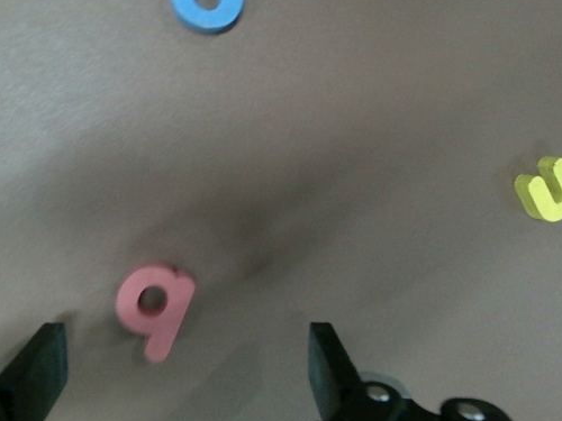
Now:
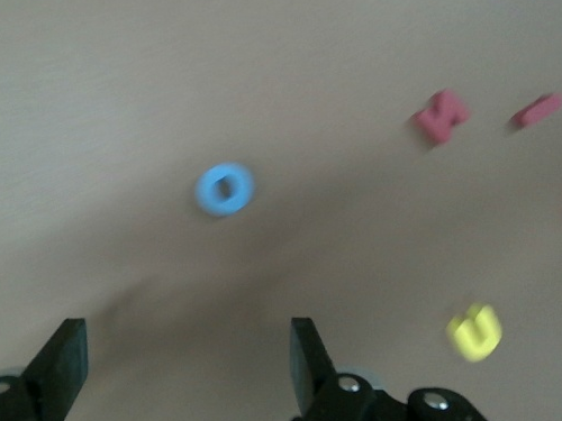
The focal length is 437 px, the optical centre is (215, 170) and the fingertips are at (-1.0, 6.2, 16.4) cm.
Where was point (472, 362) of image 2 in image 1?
[550, 221]
